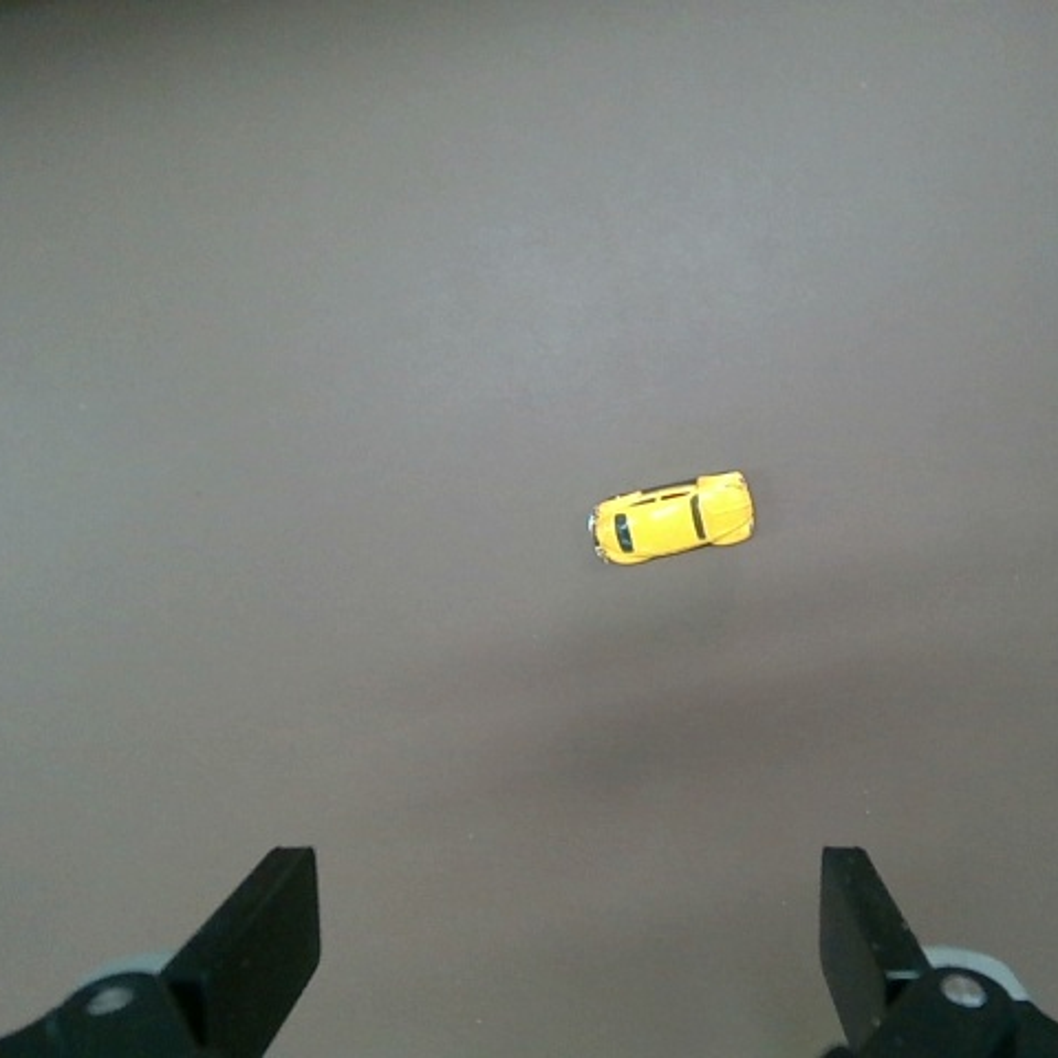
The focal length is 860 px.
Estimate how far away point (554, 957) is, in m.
0.638
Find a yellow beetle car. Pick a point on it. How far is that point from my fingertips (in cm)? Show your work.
Where the fingertips would meet: pixel (572, 861), depth ≈ 16.4 cm
Yellow beetle car: pixel (704, 512), depth ≈ 55.5 cm
Forward = object depth − fingertip depth = 55.5 − 16.4 = 39.1 cm
Right of the fingertips ≈ 6.1 cm
Down from the fingertips ≈ -7.9 cm
Distance = √(forward² + right² + down²) = √(39.1² + 6.1² + (-7.9)²) = 40.4 cm
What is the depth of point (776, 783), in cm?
61.2
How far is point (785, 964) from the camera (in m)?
0.632
